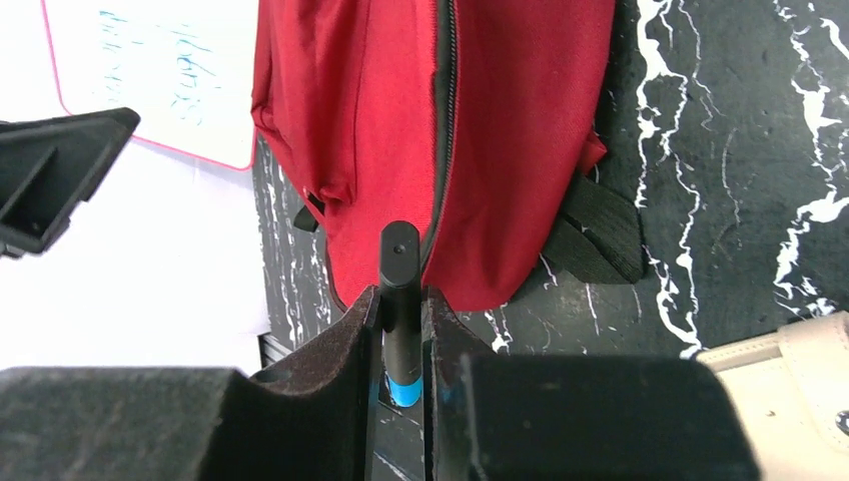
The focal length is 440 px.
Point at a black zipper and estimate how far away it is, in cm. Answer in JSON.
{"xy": [447, 22], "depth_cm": 16.8}
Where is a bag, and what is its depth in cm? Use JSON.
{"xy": [426, 99], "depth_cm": 18.4}
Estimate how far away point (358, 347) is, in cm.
9.0
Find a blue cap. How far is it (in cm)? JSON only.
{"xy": [404, 393], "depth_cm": 17.7}
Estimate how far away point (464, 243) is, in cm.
23.0
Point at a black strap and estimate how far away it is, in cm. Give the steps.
Position in the image: (594, 246)
Endpoints: (583, 281), (621, 197)
Size in the image = √((621 − 583)² + (281 − 197)²) = 92 px
Actual size ≈ 5.3 cm
Distance from the camera = focal length × actual size / size in the image = 440 × 5.3 / 92 = 25.3 cm
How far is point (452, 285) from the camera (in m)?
0.259
